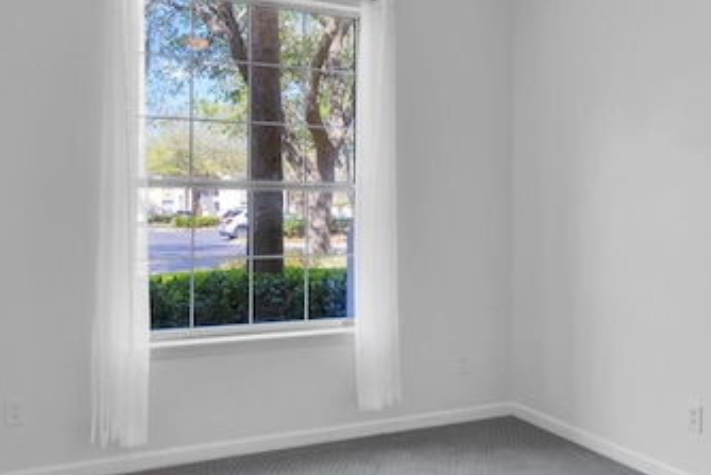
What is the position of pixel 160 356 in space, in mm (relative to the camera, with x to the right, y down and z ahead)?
(-911, 552, 3306)

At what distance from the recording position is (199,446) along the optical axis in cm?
340

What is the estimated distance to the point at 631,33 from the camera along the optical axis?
3313 mm

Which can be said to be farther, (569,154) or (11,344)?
(569,154)

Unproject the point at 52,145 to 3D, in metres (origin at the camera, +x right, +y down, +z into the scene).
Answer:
(-1.33, -0.41, 3.05)

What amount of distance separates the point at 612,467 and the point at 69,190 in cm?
280

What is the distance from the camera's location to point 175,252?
3432mm

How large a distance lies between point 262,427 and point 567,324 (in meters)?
1.67

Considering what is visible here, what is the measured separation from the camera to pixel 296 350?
3.62 m

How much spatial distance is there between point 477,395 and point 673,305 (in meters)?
1.34

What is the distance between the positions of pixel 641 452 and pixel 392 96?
2090mm

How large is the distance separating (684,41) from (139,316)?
2.69 meters

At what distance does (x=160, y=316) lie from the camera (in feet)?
11.4

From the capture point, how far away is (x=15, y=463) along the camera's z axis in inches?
120

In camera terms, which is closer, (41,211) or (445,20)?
(41,211)

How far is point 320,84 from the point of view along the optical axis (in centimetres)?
377

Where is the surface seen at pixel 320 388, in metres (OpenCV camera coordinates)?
(-0.18, 0.77, 3.67)

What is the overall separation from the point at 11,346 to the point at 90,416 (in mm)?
465

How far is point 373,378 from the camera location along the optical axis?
365cm

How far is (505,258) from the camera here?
4.17 metres
